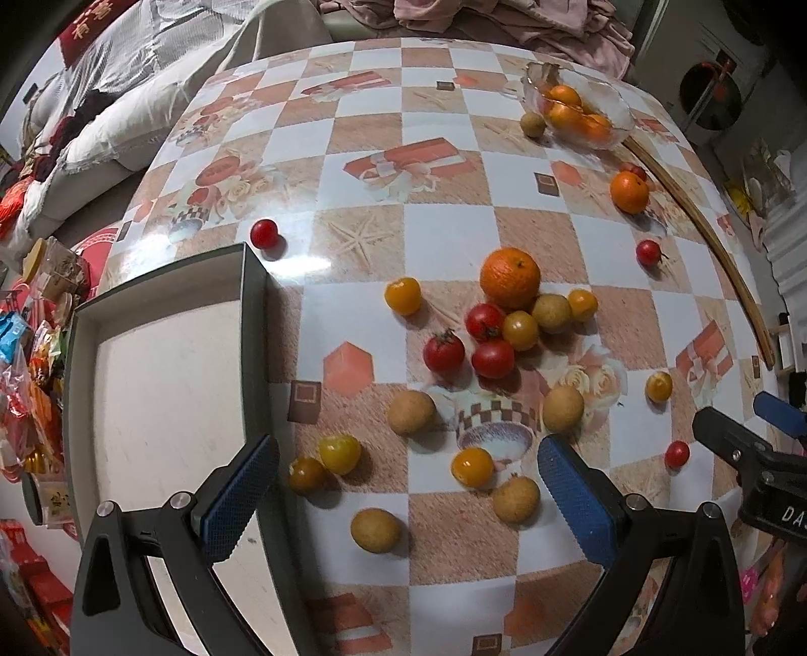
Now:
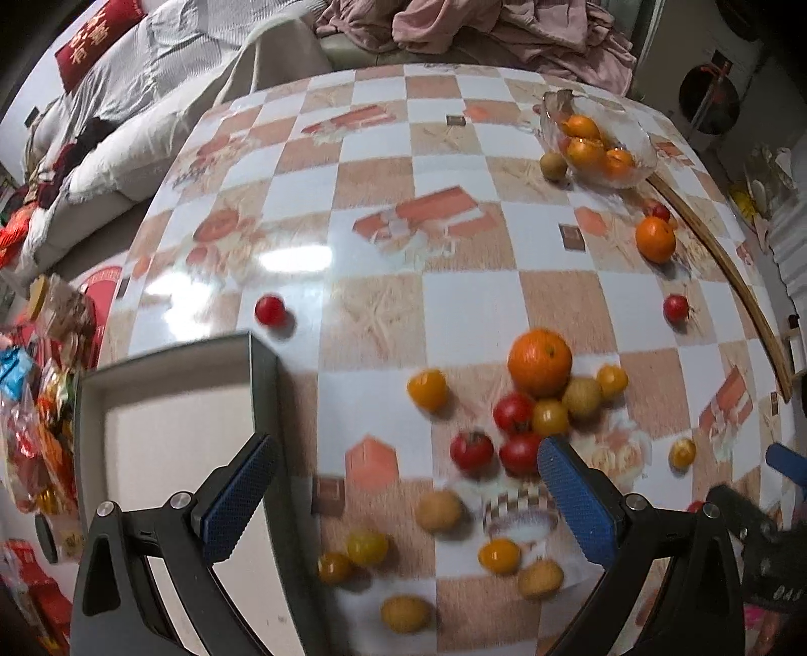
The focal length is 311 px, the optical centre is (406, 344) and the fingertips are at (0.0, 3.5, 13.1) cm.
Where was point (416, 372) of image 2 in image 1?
[393, 281]
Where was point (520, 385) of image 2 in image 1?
[491, 296]
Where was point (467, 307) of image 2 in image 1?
[444, 232]
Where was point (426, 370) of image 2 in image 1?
[403, 278]
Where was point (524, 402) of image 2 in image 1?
[494, 312]
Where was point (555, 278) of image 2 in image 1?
[528, 216]
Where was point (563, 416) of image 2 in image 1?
[532, 325]
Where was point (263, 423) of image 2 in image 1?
[249, 333]
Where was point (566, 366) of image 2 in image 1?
[534, 278]
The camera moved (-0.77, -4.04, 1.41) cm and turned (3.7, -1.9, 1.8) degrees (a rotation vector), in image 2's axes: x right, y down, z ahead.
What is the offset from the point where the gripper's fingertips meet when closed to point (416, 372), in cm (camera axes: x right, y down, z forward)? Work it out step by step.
Match in image 1: (393, 281)
Lens distortion: small
With the camera's turn undone = (393, 281) rotated by (-3.7, 1.9, -1.8) degrees = (402, 302)
Shift in y = 302 - 372 = -70 px
Pixels from centre = 302 - 344 = -42 px
Depth = (focal length * move down - pixels from centre * move ahead) / shift = (311 * (-4.04) - (-42) * 1.41) / (-70) = (-1256.44 - (-59.22)) / (-70) = -1197.22 / (-70) = 17.1 cm
Right of the camera = (x - centre x) * depth / focal length = (416 - 406) * 17.1 / 311 = 0.5 cm
Down from the camera = (y - centre y) * depth / focal length = (372 - 344) * 17.1 / 311 = 1.5 cm
Offset = (right, down, depth) - fingertips = (0.5, 1.5, 17.1) - (0.0, 3.5, 13.1) = (0.5, -2.0, 4.0) cm
Would closing now pinch that exact spot? no
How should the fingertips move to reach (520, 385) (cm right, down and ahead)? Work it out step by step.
Match in image 1: (491, 296)
Lens distortion: small
With the camera's turn undone = (491, 296) rotated by (-3.7, 1.9, -1.8) degrees = (500, 313)
Shift in y = 313 - 385 = -72 px
Pixels from centre = 313 - 344 = -31 px
Depth = (focal length * move down - pixels from centre * move ahead) / shift = (311 * (-4.04) - (-31) * 1.41) / (-72) = (-1256.44 - (-43.71)) / (-72) = -1212.73 / (-72) = 16.8 cm
Right of the camera: about 6.5 cm
Down from the camera: about 2.3 cm
Offset = (right, down, depth) - fingertips = (6.5, 2.3, 16.8) - (0.0, 3.5, 13.1) = (6.5, -1.2, 3.7) cm
Would closing now pinch that exact spot? no
